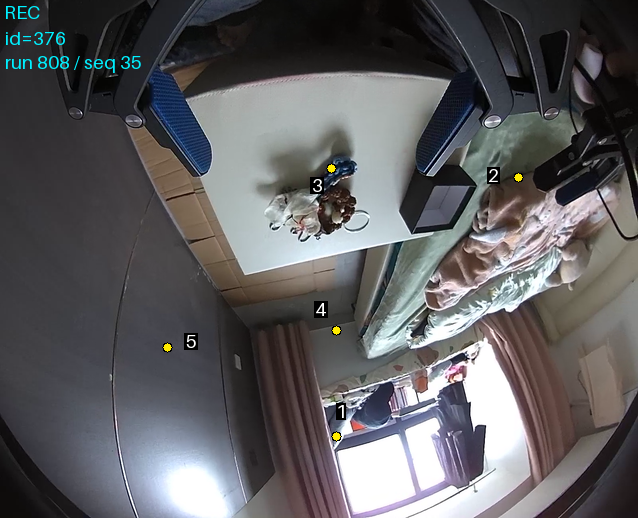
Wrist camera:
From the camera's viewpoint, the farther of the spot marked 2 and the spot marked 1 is the spot marked 1.
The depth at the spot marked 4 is 190.3 cm.
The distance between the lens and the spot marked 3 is 34.6 cm.
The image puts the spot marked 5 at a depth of 63.7 cm.
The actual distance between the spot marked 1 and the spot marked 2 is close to 211.7 cm.
